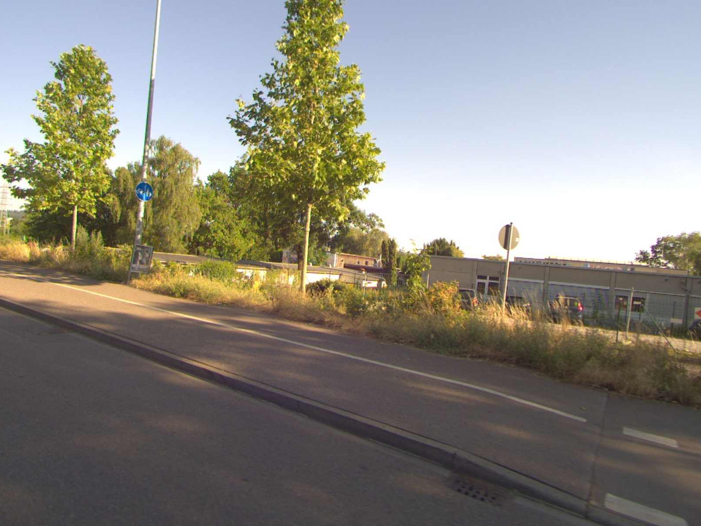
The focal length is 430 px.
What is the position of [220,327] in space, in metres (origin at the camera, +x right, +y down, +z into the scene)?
(-2.45, 1.17, 8.10)

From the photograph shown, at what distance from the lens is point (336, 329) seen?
8.98 metres

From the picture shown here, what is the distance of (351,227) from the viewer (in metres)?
46.2

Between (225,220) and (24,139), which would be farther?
(225,220)

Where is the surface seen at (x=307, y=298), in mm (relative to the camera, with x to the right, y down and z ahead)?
(-1091, 876, 10955)

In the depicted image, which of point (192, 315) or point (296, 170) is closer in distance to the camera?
point (192, 315)

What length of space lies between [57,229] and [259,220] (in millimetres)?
35681

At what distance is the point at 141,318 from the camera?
832 cm

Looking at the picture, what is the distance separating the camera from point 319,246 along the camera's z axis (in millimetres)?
44986

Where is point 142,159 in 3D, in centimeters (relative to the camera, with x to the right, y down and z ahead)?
(-2671, -1271, 5564)

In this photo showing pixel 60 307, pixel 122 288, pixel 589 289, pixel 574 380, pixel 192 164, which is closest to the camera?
pixel 574 380

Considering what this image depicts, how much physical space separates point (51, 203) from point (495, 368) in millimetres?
19143

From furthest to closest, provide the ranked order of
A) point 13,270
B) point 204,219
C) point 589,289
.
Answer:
point 204,219
point 589,289
point 13,270

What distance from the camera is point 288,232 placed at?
144 ft

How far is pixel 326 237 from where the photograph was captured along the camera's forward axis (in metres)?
44.3

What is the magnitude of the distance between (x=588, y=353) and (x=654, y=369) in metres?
0.92

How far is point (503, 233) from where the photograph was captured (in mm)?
10463

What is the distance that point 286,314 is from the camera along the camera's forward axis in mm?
9700

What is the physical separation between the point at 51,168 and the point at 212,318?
46.0ft

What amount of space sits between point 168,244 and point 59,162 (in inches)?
1554

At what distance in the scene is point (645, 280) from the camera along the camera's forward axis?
33277 millimetres

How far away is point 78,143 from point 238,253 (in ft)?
46.0

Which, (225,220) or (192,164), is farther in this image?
(225,220)
